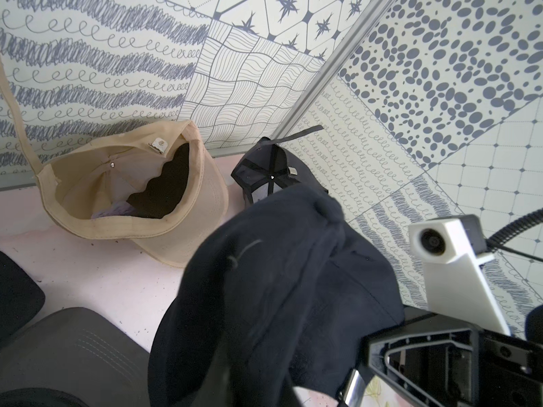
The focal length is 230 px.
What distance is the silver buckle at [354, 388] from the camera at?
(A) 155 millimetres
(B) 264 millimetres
A
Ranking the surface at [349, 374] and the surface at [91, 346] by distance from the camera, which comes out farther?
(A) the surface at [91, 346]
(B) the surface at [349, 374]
A
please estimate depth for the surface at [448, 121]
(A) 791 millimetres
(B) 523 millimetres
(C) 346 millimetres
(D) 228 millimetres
B
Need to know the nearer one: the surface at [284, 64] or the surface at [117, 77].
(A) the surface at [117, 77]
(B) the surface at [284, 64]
A
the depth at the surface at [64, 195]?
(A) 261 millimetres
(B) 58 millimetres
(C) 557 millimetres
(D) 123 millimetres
A
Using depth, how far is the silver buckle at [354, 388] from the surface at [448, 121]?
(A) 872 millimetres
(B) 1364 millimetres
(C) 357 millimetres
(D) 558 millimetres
D
